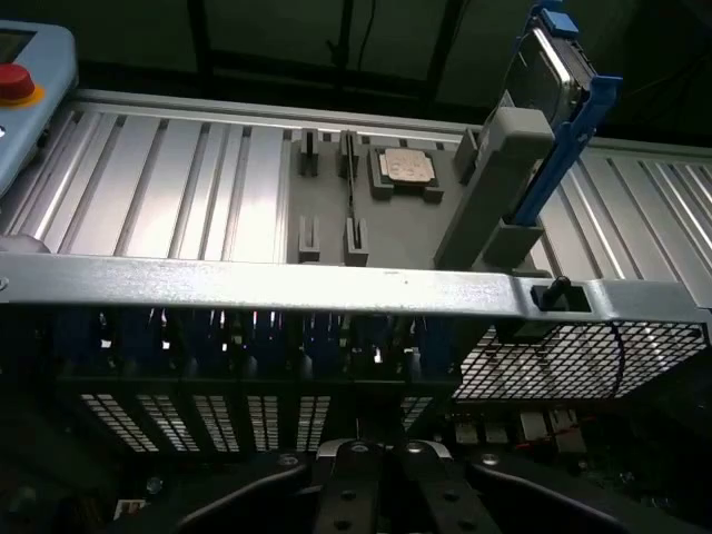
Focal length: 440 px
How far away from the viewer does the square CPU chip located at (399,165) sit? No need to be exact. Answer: roughly 414 millimetres
